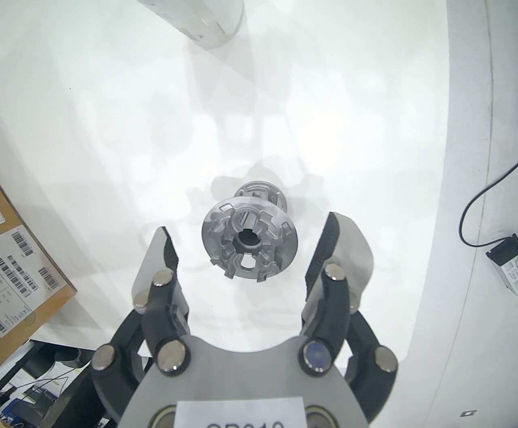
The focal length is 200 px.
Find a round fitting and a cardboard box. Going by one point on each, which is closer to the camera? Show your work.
Round fitting: at (249, 234), depth ≈ 11.2 cm
Cardboard box: at (37, 296), depth ≈ 23.1 cm
Comparison: 11.2 < 23.1
Closer: round fitting
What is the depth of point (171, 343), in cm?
6.0
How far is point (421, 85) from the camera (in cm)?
10.8
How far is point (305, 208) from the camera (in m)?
0.158
